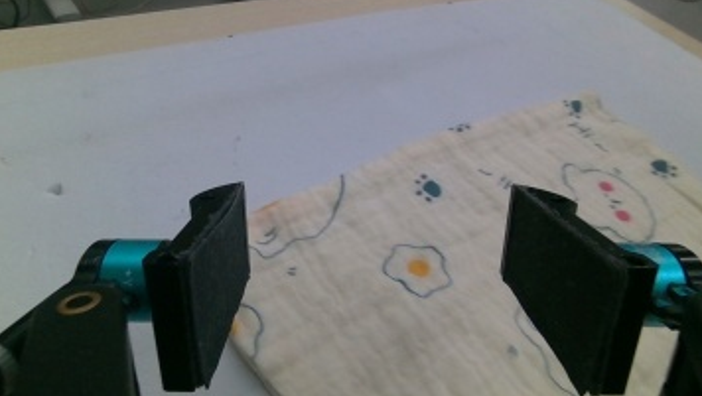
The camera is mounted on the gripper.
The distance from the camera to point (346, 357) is 16.1 centimeters.
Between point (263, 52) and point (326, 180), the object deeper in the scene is point (263, 52).
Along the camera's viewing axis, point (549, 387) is 17.1 centimeters out.
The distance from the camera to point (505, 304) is 19.1 centimeters.
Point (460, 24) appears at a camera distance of 35.2 centimeters.
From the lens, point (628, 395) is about 17.5 centimeters away.
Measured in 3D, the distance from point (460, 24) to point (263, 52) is 17.3 centimeters.
